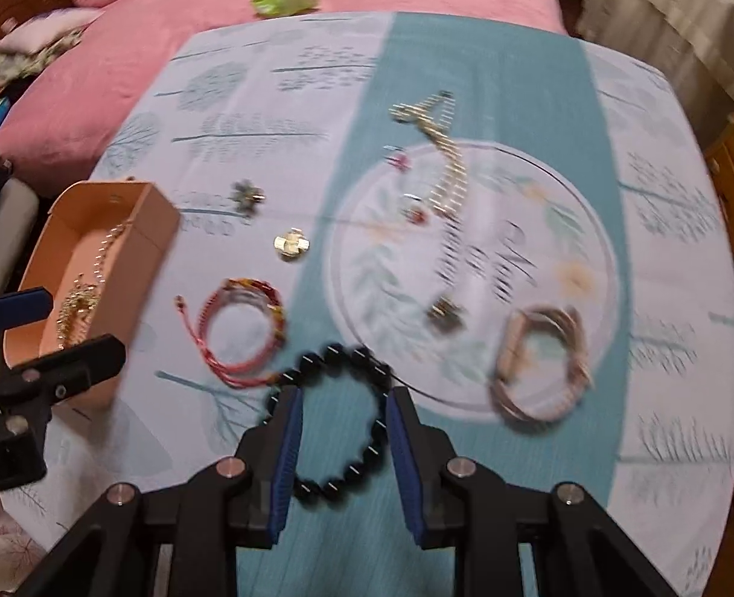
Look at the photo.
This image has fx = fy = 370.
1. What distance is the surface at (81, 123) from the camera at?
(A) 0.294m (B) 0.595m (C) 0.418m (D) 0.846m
(B) 0.595m
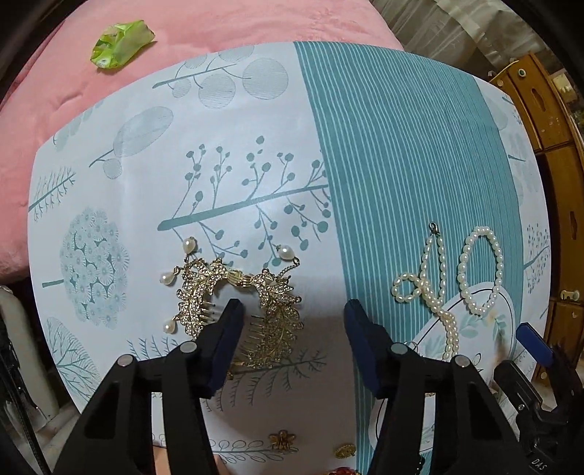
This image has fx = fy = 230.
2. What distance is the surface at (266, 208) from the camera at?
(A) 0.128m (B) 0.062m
(A) 0.128m
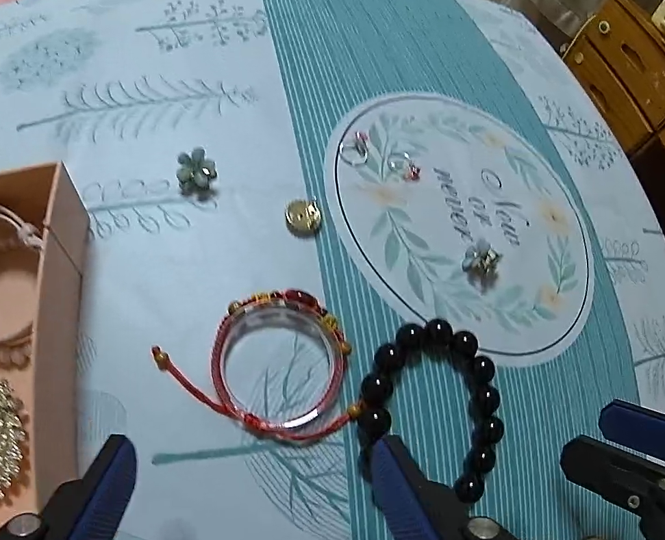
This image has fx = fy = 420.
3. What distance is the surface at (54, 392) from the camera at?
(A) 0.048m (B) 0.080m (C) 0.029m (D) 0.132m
(D) 0.132m
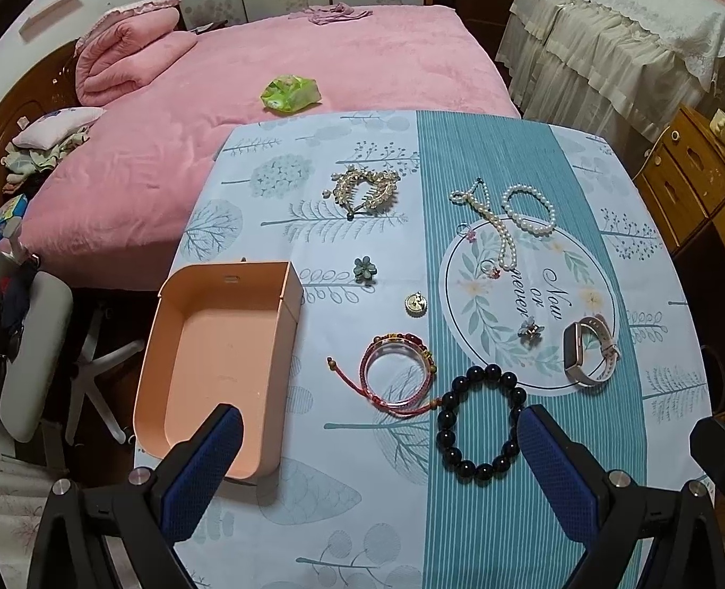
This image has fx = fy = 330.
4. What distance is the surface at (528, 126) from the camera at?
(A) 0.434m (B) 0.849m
(A) 0.434m
